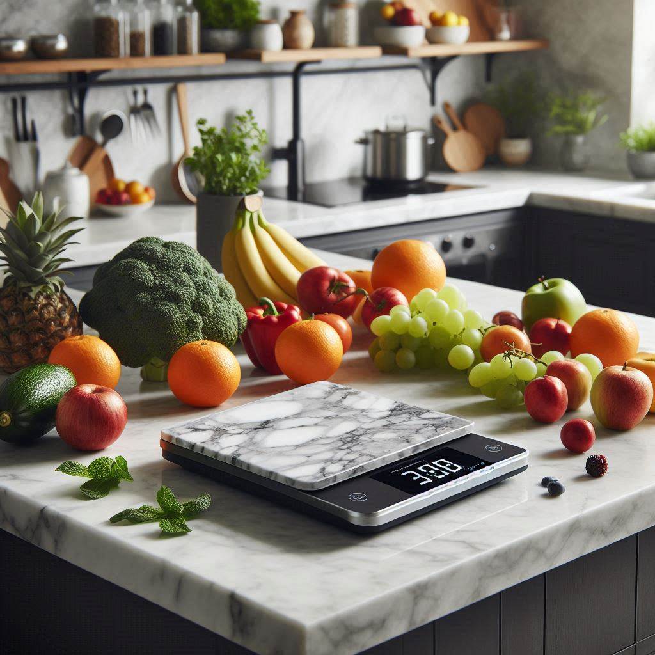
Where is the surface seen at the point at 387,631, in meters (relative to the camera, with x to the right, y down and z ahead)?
(0.05, 0.28, 0.93)

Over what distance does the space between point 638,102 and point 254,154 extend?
5.36 feet

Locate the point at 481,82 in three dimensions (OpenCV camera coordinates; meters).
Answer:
(0.72, -1.14, 4.73)

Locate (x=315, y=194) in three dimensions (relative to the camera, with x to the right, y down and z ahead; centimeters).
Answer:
(-5, -51, 391)

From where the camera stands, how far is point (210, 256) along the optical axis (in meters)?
2.07

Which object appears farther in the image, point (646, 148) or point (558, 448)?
point (646, 148)

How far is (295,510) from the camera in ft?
3.61

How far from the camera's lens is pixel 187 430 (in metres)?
1.24

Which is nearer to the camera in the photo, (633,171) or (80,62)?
(80,62)

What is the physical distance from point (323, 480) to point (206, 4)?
2945mm

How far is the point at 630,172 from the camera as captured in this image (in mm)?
4254

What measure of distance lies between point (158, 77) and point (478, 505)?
116 inches

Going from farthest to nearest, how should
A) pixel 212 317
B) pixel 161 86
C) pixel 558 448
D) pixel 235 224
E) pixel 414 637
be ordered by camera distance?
pixel 161 86
pixel 235 224
pixel 212 317
pixel 558 448
pixel 414 637

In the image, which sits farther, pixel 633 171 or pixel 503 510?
pixel 633 171

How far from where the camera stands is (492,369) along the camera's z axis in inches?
57.0

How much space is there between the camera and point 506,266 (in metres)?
3.96

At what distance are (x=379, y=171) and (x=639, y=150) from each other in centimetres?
106

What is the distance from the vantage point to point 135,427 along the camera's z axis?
139cm

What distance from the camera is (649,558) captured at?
49.5 inches

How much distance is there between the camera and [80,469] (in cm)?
120

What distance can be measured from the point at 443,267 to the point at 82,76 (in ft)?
6.78

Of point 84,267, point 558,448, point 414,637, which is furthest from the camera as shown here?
point 84,267

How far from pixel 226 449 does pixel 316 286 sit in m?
0.64
